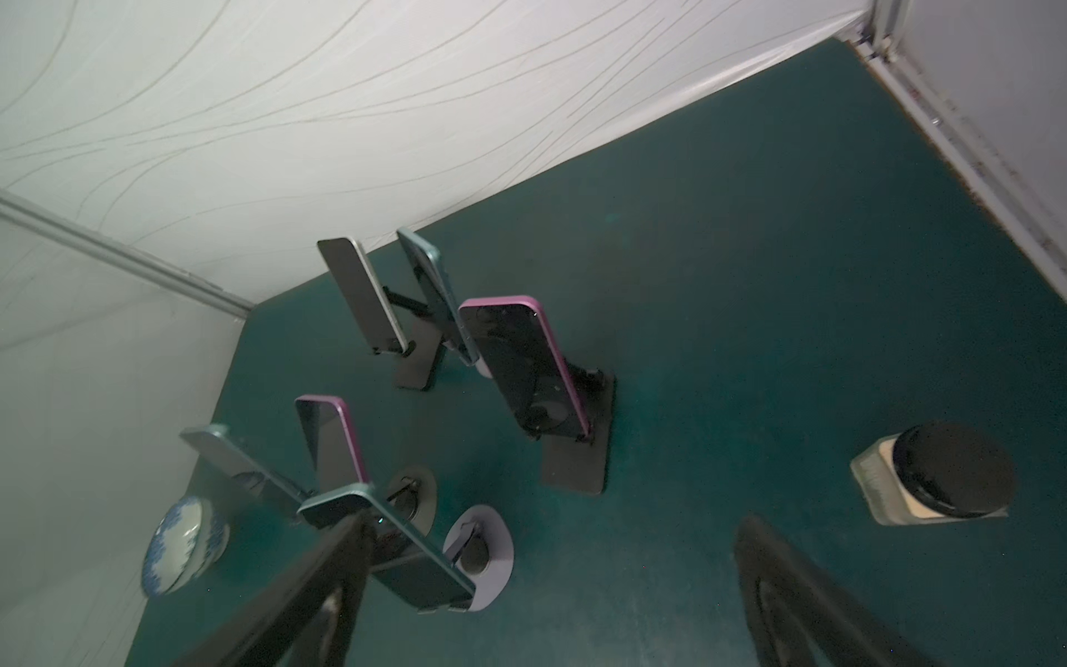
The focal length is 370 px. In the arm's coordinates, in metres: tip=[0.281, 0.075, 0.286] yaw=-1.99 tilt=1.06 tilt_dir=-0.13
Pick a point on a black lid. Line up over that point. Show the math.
Black lid: at (935, 479)
Going straight down, the gripper lands at: (698, 546)
Error right in the image ≈ 0.132 m
Error up in the image ≈ 0.024 m
Image right, in the arm's axes = (cos(yaw), sin(yaw)) = (cos(-1.99), sin(-1.99)) = (-0.407, -0.913)
Image up, in the arm's axes = (-sin(yaw), cos(yaw)) = (0.913, -0.407)
Move = error right × image right + error up × image up = 0.132 × (-0.407, -0.913) + 0.024 × (0.913, -0.407) = (-0.032, -0.130) m
Target = tip + move = (0.281, 0.075) + (-0.032, -0.130) = (0.249, -0.055) m
Length of the move = √((-0.032)² + (-0.130)²) = 0.134 m
Lined up before moving (within 0.02 m)? 0.134 ≥ 0.02, so no
